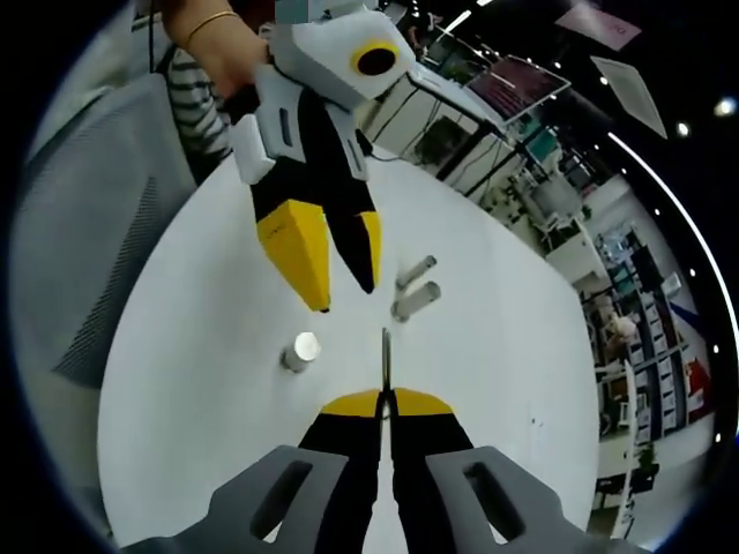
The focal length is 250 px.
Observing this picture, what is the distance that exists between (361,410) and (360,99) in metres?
0.177

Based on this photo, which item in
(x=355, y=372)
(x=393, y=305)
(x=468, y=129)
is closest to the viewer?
(x=355, y=372)

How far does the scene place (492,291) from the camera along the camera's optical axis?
1.362 feet

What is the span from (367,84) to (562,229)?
12.781 feet

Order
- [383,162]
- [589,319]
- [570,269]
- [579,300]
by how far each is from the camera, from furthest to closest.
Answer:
[589,319] → [570,269] → [579,300] → [383,162]

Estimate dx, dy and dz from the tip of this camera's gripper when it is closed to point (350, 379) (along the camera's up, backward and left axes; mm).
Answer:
(-31, -96, 33)

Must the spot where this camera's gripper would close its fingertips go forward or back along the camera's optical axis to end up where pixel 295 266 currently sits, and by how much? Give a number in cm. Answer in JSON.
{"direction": "back", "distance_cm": 2.9}

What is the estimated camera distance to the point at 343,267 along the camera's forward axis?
0.277 meters

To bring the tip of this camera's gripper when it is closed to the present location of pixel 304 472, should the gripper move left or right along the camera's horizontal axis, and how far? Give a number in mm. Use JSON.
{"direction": "left", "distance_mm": 25}

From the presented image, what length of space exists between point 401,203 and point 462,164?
1819 millimetres

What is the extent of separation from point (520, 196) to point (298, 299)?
271.3cm

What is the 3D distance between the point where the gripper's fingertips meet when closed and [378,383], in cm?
11.5

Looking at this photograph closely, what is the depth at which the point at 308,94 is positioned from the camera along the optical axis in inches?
4.32

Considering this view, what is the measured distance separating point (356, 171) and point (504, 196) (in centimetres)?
309.8

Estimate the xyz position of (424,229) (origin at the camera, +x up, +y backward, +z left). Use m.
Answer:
(0.087, -0.390, -0.071)

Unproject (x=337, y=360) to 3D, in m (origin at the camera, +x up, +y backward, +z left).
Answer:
(-0.075, -0.224, 0.041)

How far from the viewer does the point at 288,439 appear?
0.166m

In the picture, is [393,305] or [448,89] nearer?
[393,305]

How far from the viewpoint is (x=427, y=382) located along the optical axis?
26.2 centimetres

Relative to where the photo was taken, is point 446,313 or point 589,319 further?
point 589,319

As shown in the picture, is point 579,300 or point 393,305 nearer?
point 393,305

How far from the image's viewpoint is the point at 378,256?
0.139m

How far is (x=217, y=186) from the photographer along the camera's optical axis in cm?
23.4

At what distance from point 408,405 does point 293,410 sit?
0.453 feet

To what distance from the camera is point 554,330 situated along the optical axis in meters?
0.510

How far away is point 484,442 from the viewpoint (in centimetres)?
25.8

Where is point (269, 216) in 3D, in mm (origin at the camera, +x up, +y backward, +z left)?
(28, -92, 46)
